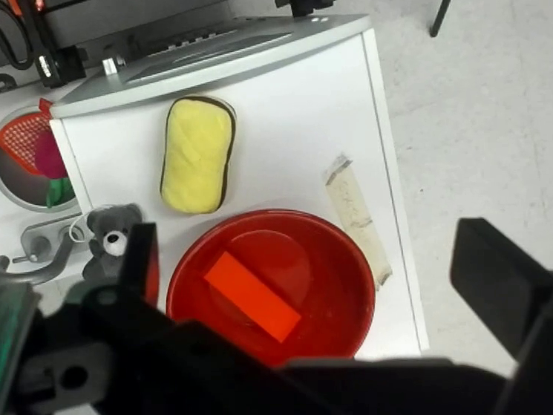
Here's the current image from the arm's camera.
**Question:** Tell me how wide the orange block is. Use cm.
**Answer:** 3

